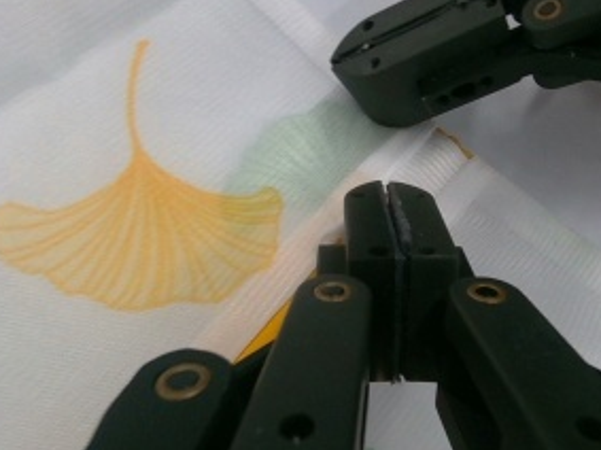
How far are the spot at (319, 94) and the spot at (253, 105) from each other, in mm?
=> 19mm.
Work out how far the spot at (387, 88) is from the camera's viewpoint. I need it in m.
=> 0.108m.
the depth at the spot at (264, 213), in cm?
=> 11.1cm.
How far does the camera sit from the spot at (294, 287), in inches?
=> 4.2in.
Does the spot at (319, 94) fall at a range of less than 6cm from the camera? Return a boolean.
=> False
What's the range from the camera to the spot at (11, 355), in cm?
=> 8.9cm.
